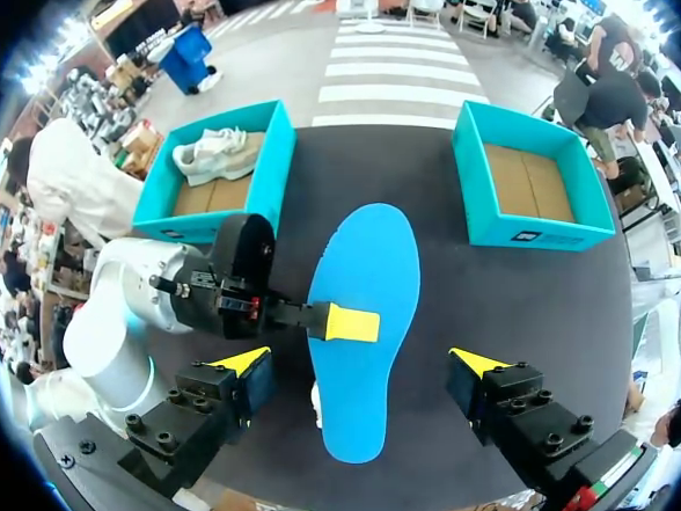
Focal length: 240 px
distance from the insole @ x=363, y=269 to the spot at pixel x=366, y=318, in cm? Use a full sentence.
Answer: The distance separating the insole @ x=363, y=269 and the spot at pixel x=366, y=318 is roughly 4.1 cm.
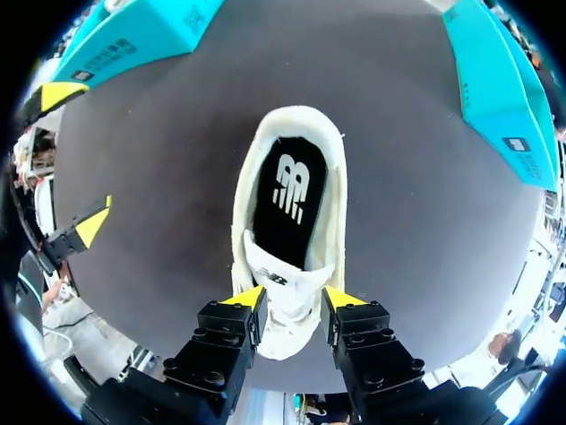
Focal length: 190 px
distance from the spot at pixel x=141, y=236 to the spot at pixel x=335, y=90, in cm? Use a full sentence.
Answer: The distance separating the spot at pixel x=141, y=236 and the spot at pixel x=335, y=90 is roughly 33.6 cm.
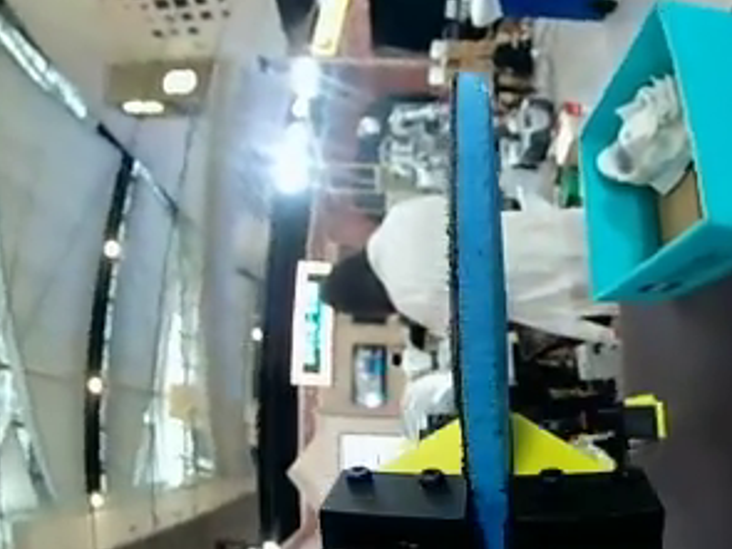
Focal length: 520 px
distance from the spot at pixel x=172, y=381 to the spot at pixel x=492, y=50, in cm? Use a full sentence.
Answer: The distance separating the spot at pixel x=172, y=381 and the spot at pixel x=492, y=50 is roughly 568.6 cm.
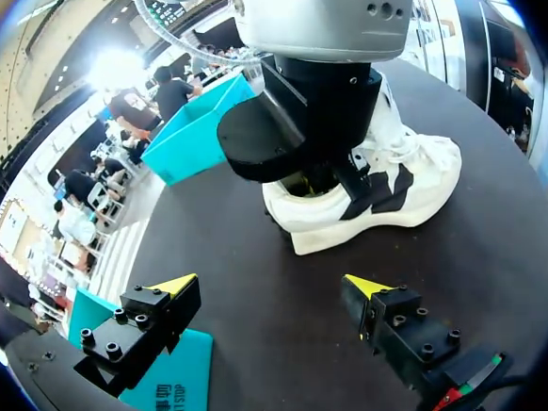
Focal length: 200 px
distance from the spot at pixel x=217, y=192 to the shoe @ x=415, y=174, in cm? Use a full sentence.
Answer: The distance separating the spot at pixel x=217, y=192 and the shoe @ x=415, y=174 is roughly 38.7 cm.
